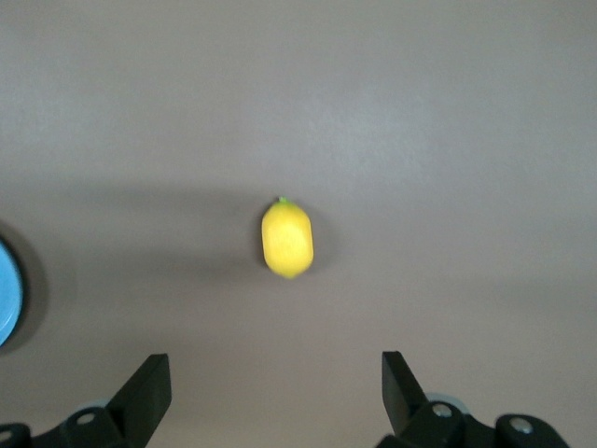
1. Does the spot at pixel [319, 154] lie farther from the camera than the spot at pixel [425, 403]?
Yes.
2. Let me know the depth of the spot at pixel [2, 315].
17.7 inches.
3. Could you check if the spot at pixel [311, 377] is closer to the camera than 10 inches?
No.
